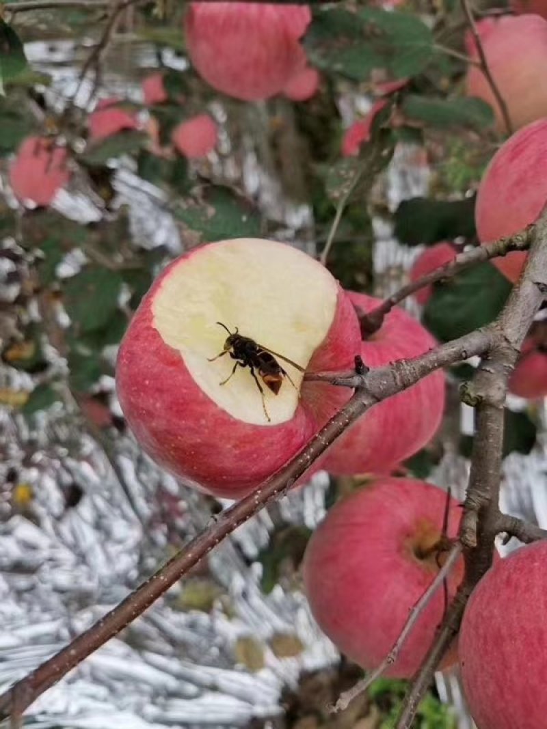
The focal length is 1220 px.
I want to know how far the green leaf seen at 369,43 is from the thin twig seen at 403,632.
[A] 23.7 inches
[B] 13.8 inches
B
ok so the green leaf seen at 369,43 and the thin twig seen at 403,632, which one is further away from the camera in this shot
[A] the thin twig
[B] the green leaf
B
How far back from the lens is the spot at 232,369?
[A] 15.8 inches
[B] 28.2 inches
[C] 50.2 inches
A
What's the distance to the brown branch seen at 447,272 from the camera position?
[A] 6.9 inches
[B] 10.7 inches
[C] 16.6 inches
C
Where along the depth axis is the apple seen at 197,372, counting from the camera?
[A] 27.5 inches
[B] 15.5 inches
B
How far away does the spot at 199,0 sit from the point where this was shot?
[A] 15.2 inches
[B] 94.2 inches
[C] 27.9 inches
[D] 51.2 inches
C
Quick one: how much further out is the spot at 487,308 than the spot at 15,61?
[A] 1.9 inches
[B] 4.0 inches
B
